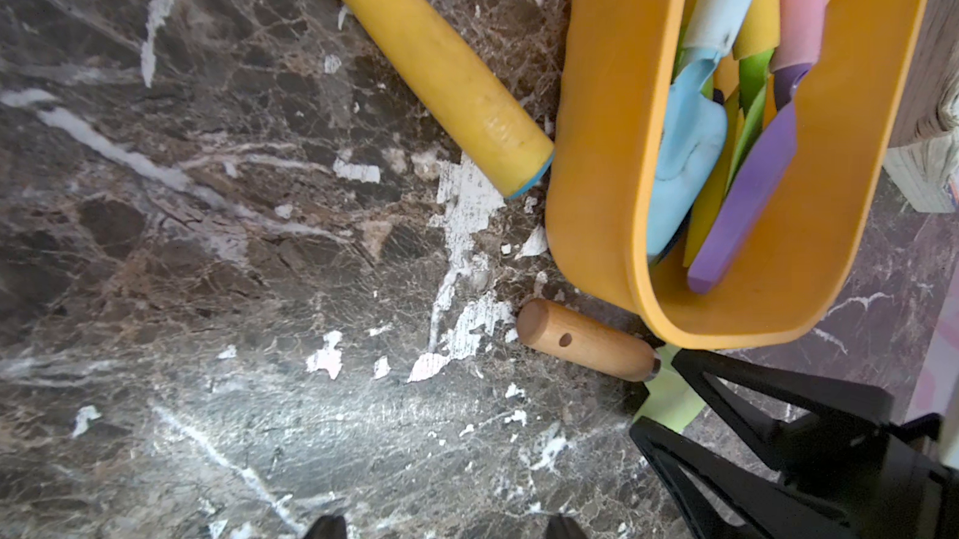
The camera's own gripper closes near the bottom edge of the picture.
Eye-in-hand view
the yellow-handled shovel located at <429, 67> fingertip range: 5.1 inches.
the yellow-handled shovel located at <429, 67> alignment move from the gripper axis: 0.2 inches left, 3.6 inches up.
